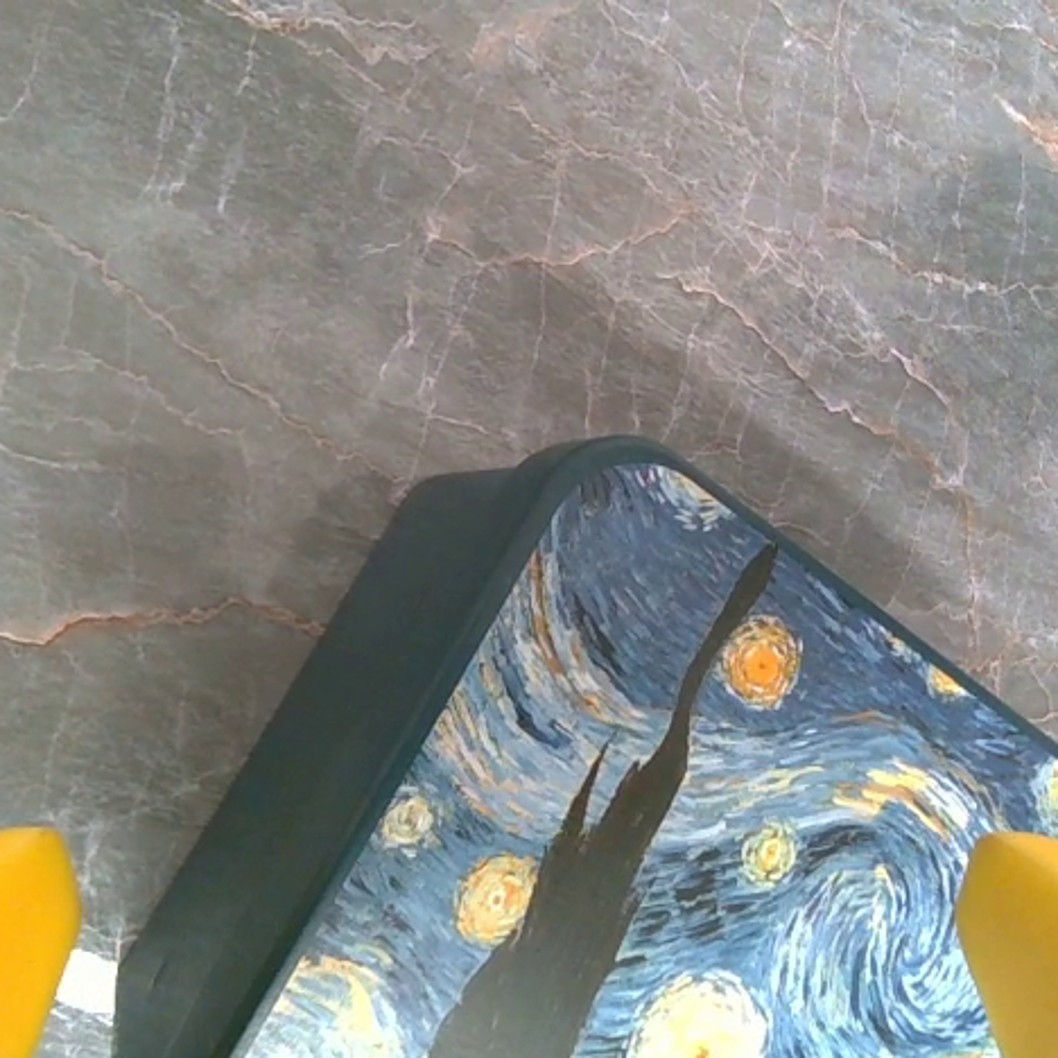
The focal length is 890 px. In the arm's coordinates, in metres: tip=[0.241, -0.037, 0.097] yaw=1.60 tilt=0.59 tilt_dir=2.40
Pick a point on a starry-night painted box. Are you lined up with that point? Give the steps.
Starry-night painted box: at (679, 801)
Spot straight below the gripper: (466, 830)
Offset right in the picture ≈ 0.030 m
Offset up in the picture ≈ -0.001 m
Picture right, in the arm's axes = (cos(yaw), sin(yaw)) = (cos(1.60), sin(1.60)) = (-0.029, 1.000)
Picture up, in the arm's axes = (-sin(yaw), cos(yaw)) = (-1.000, -0.029)
Move = offset right × picture right + offset up × picture up = 0.030 × (-0.029, 1.000) + (-0.001) × (-1.000, -0.029) = (0.000, 0.030) m
Target = tip + move = (0.241, -0.037) + (0.000, 0.030) = (0.241, -0.007) m
Distance to move = √(0.000² + 0.030²) = 0.030 m
Lined up (within 0.02 m)? 0.030 ≥ 0.02, so no
